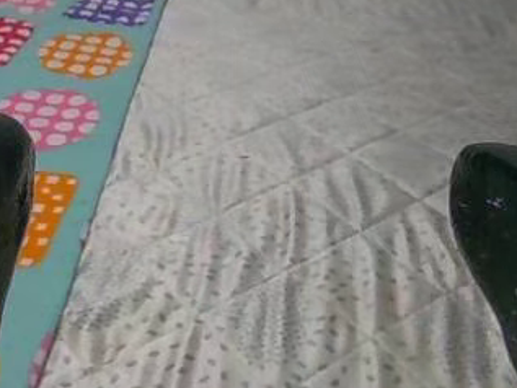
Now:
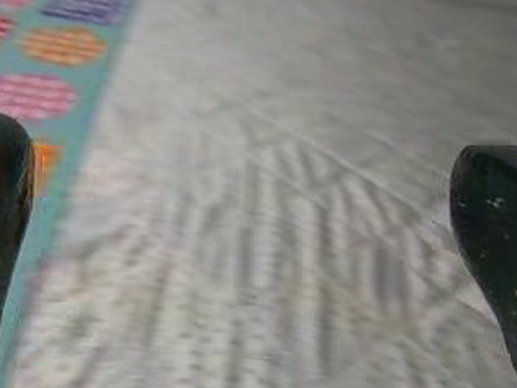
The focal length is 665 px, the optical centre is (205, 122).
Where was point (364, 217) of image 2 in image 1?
[433, 262]
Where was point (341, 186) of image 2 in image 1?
[404, 221]
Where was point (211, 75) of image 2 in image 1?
[251, 83]
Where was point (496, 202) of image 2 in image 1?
on the gripper
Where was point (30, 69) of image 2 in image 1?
[49, 84]
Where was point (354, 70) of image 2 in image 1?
[415, 69]
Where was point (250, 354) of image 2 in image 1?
out of view
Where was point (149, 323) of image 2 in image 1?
out of view
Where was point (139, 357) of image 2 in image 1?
out of view
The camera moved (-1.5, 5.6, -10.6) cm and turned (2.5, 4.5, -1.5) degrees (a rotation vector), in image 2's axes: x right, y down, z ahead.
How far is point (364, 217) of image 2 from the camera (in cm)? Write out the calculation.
In image 1: (433, 262)
Lens distortion: small
Without the rotation = (433, 262) rotated by (-2.5, -4.5, 1.5) degrees = (374, 294)
Parallax in y = 294 - 217 = 77 px
Pixels from centre = 294 - 122 = 172 px
Depth = (focal length * move down - pixels from centre * move ahead) / parallax = (665 * 5.6 - 172 * (-10.6)) / 77 = (3724 - (-1823.2)) / 77 = 5547.2 / 77 = 72.0 cm
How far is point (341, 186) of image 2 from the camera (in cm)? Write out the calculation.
In image 1: (404, 221)
Lens distortion: small
Without the rotation = (404, 221) rotated by (-2.5, -4.5, 1.5) degrees = (347, 253)
Parallax in y = 253 - 186 = 67 px
Pixels from centre = 253 - 122 = 131 px
Depth = (focal length * move down - pixels from centre * move ahead) / parallax = (665 * 5.6 - 131 * (-10.6)) / 67 = (3724 - (-1388.6)) / 67 = 5112.6 / 67 = 76.3 cm
